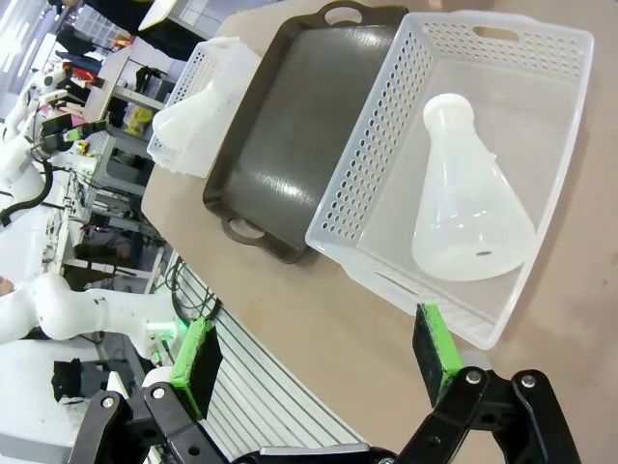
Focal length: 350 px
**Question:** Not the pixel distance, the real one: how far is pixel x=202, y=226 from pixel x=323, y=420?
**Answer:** About 0.42 m.

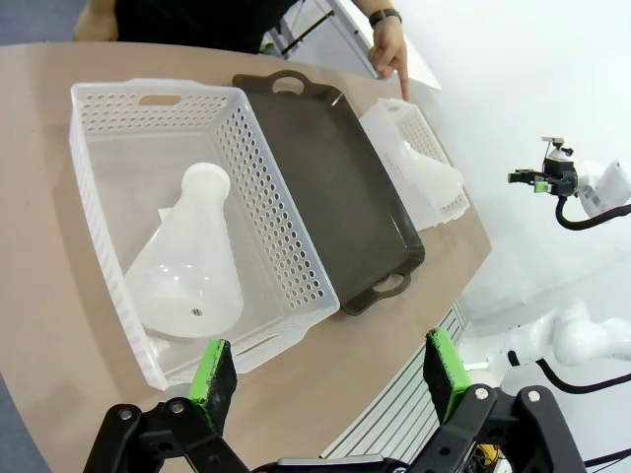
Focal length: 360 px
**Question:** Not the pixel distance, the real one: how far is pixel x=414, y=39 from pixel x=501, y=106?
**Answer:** About 0.55 m.

